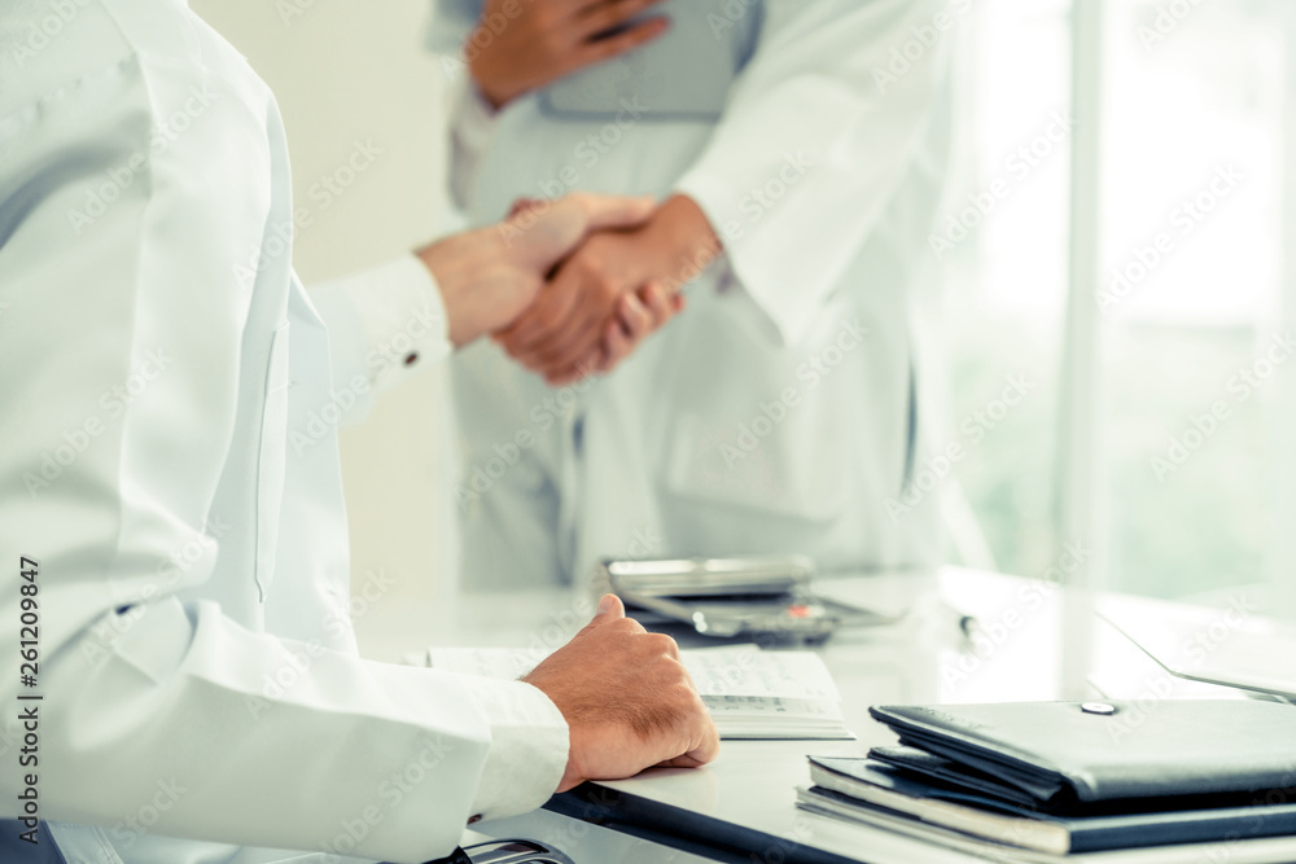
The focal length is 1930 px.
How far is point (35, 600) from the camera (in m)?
0.940
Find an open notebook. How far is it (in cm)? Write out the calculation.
Position in the image: (718, 680)
Edge pixels: (415, 657), (839, 700)
Span in pixels = √((839 − 415)² + (700 − 657)²) = 426 px
Real span ≈ 28.0 cm
Depth = focal length × real span ÷ span in pixels = 1930 × 28.0 ÷ 426 = 126.9 cm
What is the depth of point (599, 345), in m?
1.874
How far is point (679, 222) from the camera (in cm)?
184.8
